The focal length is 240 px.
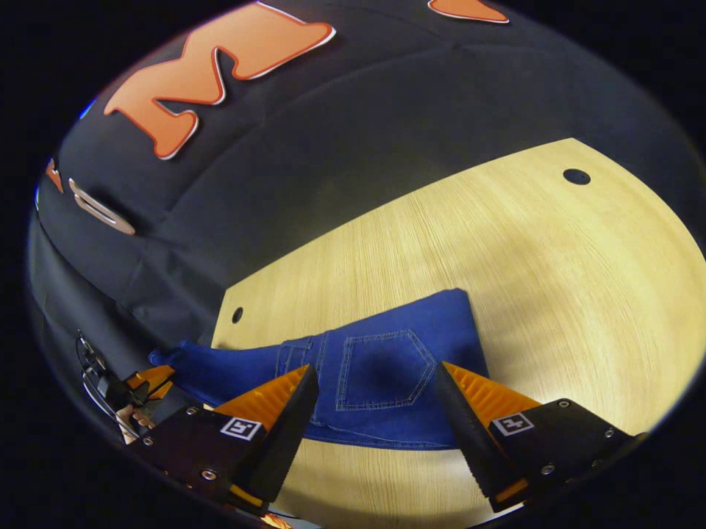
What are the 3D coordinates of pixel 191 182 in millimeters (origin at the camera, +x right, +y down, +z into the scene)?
(-317, -181, 352)

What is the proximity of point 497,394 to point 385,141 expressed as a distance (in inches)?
14.94

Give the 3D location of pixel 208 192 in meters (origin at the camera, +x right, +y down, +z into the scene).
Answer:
(-0.286, -0.162, 0.380)

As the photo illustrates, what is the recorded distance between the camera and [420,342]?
0.23m

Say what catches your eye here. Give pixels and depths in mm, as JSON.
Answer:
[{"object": "jeans", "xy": [375, 367], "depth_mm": 237}]

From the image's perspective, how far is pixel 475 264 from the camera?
0.26 metres

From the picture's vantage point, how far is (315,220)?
0.47 m

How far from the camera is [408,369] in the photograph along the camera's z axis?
215 mm

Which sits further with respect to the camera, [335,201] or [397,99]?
[335,201]

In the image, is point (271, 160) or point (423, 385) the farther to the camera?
point (271, 160)

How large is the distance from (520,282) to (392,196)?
29.2 centimetres

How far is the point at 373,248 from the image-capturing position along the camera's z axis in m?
0.38

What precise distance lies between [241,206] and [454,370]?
468 mm

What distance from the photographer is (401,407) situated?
19.0 centimetres

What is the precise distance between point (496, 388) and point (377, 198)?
0.40 m

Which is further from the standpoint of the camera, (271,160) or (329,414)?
(271,160)

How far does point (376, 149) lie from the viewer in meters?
0.34

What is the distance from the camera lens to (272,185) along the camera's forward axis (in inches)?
15.64
